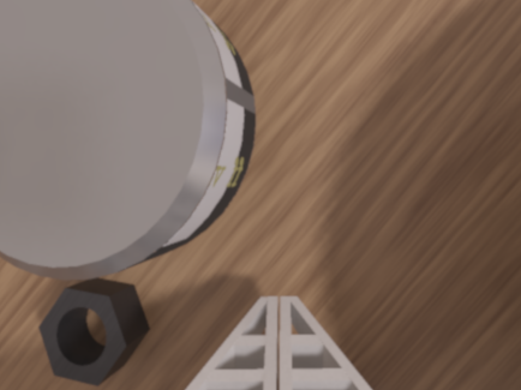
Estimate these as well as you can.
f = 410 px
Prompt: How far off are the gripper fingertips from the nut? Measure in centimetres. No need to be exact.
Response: Something like 7cm.

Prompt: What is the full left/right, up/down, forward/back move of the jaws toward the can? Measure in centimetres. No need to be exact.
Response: 5cm to the left, 4cm up and 2cm forward in the gripper frame.

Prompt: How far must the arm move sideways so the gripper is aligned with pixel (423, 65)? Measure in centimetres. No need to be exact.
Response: Roughly 4cm to the right.

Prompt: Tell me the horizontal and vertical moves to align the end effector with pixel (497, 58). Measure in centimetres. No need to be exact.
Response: That's 6cm to the right and 5cm up.

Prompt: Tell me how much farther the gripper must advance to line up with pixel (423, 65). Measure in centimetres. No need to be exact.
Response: 4cm or so.

